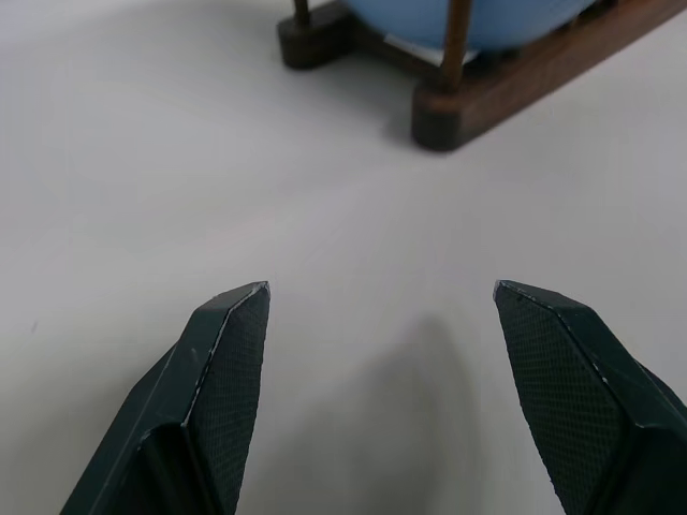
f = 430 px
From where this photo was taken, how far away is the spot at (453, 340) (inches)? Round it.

About 4 inches.

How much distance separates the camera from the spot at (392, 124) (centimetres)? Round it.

About 18 centimetres.

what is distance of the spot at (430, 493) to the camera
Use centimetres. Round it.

About 9 centimetres.

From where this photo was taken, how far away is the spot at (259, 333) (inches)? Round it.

About 4 inches.

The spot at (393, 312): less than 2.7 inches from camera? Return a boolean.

False

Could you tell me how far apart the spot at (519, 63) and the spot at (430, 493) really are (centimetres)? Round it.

About 16 centimetres.

